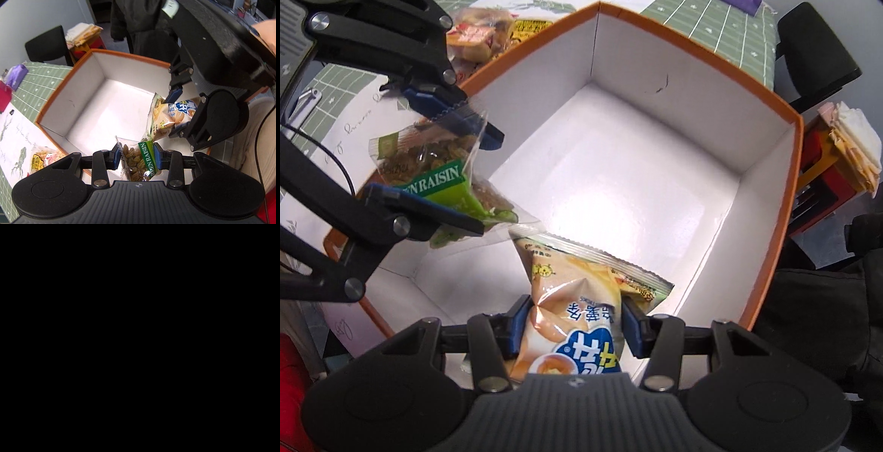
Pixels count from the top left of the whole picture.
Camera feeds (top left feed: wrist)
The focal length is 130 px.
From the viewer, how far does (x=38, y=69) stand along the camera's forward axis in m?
0.485

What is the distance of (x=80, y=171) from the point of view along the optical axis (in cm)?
8.2

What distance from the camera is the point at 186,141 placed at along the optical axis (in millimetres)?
253

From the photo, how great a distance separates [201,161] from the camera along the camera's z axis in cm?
8.0

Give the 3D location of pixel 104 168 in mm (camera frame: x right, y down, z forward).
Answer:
(-21, 35, 76)

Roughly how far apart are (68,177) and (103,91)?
1.000 ft

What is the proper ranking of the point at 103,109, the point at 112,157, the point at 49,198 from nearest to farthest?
1. the point at 49,198
2. the point at 112,157
3. the point at 103,109

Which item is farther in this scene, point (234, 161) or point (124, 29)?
point (124, 29)

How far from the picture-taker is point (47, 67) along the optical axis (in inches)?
18.21

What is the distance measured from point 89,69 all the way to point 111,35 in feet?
2.018

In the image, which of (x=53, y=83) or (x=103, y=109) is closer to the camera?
(x=103, y=109)

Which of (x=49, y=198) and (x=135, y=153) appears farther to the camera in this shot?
(x=135, y=153)

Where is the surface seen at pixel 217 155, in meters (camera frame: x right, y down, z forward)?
(0.173, 0.088, 0.232)

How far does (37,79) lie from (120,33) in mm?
564

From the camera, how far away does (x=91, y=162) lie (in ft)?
0.305

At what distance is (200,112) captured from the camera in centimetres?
12.3

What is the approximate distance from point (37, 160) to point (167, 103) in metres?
0.345

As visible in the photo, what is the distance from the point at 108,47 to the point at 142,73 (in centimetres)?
160.5

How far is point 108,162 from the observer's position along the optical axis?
0.324 ft

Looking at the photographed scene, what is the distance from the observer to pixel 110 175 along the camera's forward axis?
0.242 m

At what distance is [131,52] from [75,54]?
1.582 ft

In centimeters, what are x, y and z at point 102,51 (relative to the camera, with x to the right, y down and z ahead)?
(-7.9, -14.2, 25.5)

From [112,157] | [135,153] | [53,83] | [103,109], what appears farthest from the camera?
[53,83]
